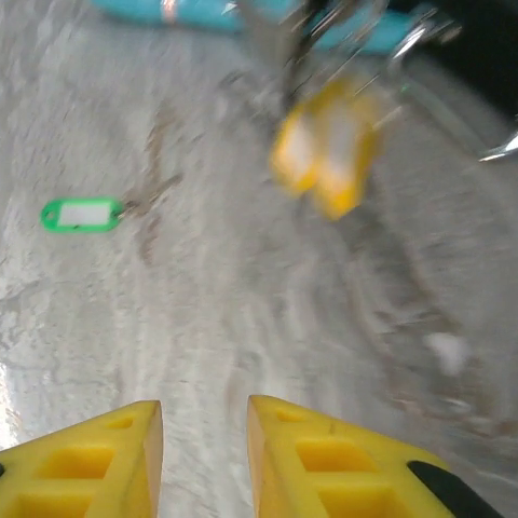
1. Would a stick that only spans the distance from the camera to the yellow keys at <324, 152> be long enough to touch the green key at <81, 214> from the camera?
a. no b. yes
a
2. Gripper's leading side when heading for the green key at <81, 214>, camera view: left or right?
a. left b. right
a
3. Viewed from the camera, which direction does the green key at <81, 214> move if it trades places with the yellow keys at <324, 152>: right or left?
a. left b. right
b
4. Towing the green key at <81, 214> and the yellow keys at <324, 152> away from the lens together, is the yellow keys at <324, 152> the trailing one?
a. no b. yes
b
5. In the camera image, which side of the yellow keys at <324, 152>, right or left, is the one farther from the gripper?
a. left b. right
b
